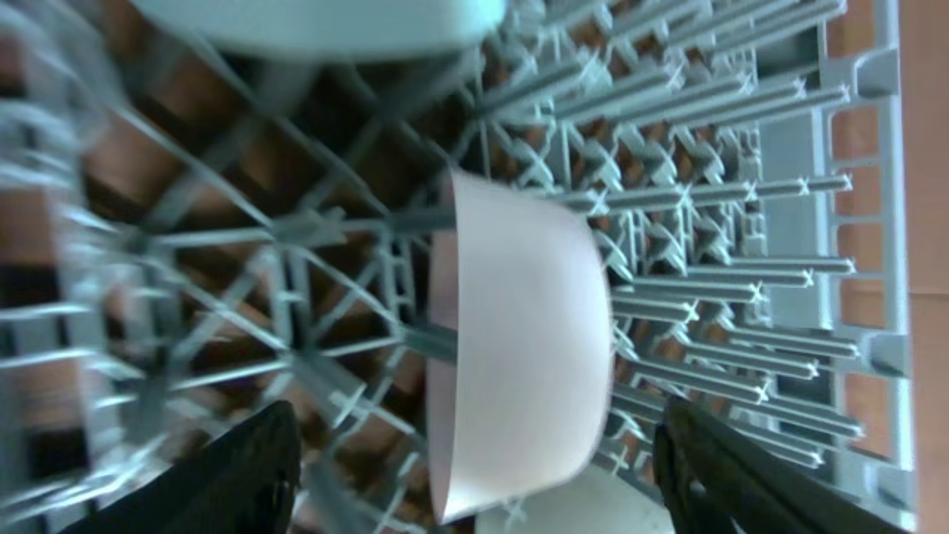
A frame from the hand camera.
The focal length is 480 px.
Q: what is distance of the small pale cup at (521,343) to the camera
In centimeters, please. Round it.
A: About 13 centimeters
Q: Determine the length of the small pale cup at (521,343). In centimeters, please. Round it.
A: About 9 centimeters
